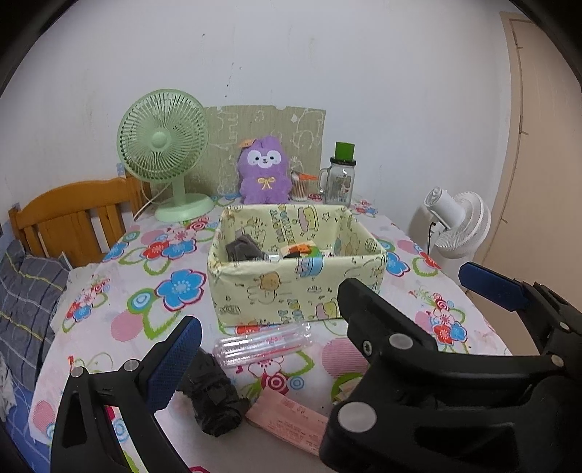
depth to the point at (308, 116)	587 millimeters
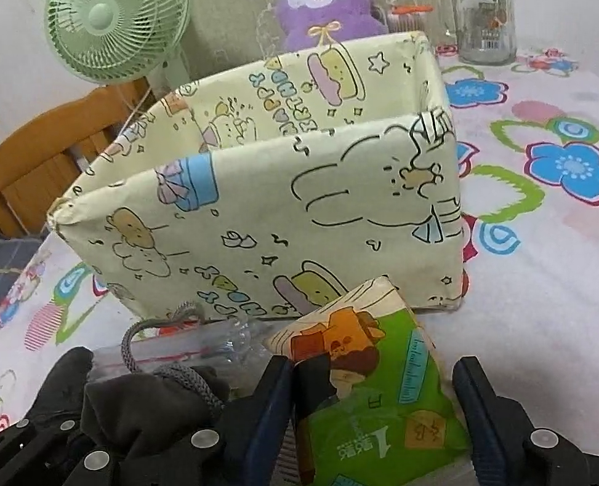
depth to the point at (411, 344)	111 millimeters
